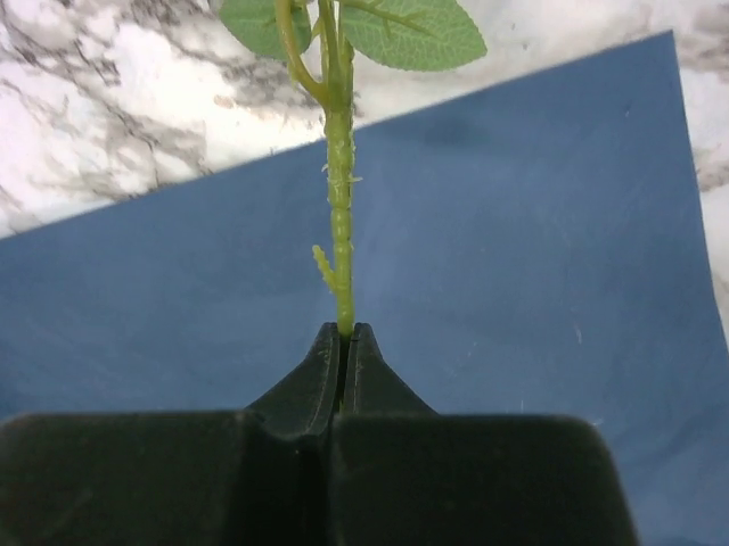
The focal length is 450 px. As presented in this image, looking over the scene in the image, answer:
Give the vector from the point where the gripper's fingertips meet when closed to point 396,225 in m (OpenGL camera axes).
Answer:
(0.021, 0.044, -0.073)

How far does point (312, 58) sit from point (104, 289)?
0.162 m

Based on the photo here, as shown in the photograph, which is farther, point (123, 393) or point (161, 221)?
point (123, 393)

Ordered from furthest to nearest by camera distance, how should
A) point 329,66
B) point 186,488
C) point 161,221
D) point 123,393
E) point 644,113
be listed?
point 123,393, point 161,221, point 644,113, point 329,66, point 186,488

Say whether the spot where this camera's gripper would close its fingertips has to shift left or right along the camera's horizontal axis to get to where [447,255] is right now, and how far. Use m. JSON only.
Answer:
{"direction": "right", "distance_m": 0.046}

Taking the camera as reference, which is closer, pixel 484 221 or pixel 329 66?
pixel 329 66

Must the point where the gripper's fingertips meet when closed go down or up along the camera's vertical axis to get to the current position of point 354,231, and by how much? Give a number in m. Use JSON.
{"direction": "up", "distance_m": 0.042}

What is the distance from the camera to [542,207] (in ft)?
0.708

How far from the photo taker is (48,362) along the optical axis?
25.1cm

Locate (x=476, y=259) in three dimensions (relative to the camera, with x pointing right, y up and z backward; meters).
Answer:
(0.054, 0.008, -0.223)

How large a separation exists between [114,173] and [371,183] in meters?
0.134

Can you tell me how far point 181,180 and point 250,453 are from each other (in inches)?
8.53

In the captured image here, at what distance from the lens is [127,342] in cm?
24.4

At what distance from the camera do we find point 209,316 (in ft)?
0.783

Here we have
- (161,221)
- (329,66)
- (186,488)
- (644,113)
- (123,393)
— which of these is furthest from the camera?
(123,393)

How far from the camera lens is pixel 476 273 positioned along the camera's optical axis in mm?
224

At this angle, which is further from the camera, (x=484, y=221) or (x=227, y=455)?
(x=484, y=221)

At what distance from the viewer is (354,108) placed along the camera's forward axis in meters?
0.214

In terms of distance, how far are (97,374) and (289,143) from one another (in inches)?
6.66

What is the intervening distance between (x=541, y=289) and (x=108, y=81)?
0.240 meters

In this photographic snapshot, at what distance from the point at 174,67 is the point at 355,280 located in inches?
5.41

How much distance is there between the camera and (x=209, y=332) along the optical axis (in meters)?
0.240

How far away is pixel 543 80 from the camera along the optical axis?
0.672ft

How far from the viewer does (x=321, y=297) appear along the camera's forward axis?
0.232 meters

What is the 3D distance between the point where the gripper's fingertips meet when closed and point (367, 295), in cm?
8.2

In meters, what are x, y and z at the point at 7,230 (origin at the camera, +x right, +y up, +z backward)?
(-0.195, 0.024, -0.240)

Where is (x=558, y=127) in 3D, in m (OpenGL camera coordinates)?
(0.090, 0.069, -0.208)
